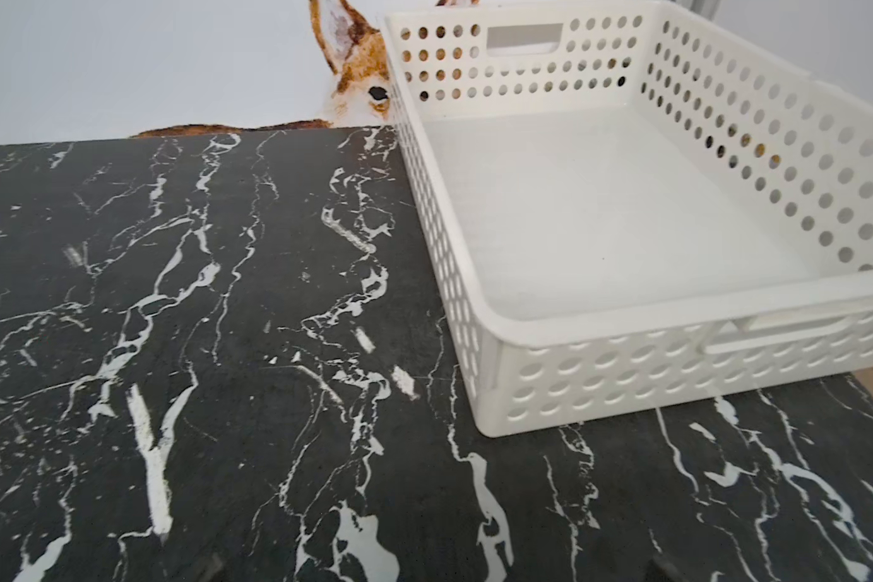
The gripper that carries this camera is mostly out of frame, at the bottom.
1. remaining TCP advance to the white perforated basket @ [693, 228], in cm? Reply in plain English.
That'd be 22.9cm.
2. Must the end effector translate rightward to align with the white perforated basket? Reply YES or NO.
YES
